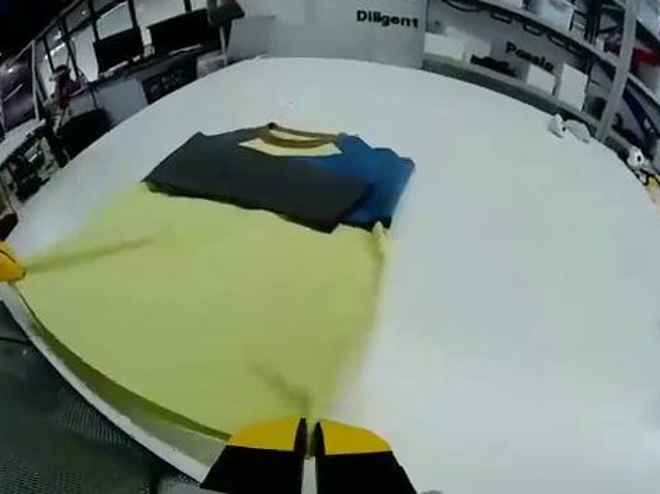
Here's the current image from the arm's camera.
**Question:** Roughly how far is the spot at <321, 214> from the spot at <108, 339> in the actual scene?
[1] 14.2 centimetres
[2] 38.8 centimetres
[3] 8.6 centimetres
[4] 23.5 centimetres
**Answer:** [4] 23.5 centimetres

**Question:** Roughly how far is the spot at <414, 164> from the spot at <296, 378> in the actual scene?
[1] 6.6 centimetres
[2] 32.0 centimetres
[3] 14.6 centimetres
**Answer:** [2] 32.0 centimetres

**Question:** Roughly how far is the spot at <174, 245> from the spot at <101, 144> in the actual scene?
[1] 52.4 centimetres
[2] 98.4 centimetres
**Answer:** [1] 52.4 centimetres

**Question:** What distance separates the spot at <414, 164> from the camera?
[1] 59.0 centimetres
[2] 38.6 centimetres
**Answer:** [2] 38.6 centimetres

